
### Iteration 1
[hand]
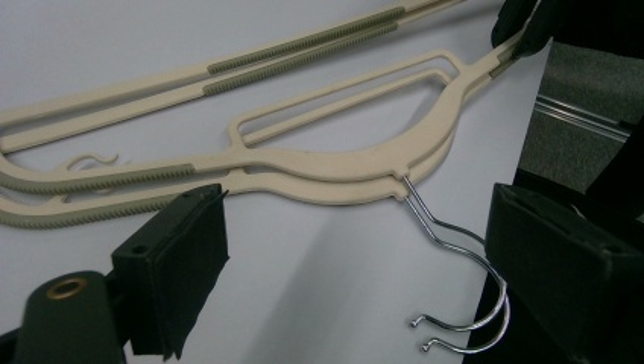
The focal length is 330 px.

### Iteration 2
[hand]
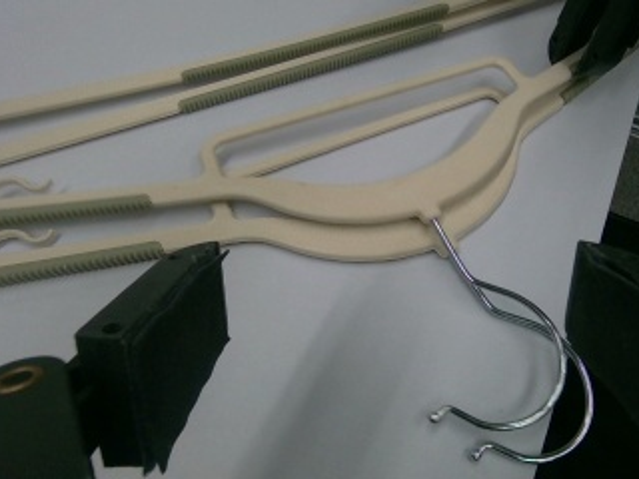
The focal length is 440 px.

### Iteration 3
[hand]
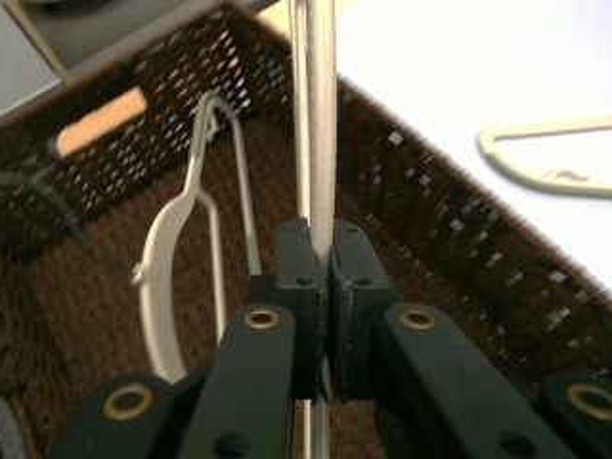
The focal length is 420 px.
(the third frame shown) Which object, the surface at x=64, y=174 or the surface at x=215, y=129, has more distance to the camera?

the surface at x=215, y=129

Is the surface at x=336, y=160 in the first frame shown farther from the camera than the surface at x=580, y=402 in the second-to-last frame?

yep

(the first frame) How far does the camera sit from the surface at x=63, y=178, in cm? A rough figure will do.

approx. 17 cm

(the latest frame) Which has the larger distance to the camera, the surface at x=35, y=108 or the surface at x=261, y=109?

the surface at x=261, y=109

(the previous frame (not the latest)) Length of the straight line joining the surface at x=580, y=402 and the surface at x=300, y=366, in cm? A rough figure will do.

approx. 10 cm

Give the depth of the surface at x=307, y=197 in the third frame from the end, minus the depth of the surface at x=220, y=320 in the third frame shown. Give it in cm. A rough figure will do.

-13 cm

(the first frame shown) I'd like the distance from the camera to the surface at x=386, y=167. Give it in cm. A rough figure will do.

approx. 18 cm

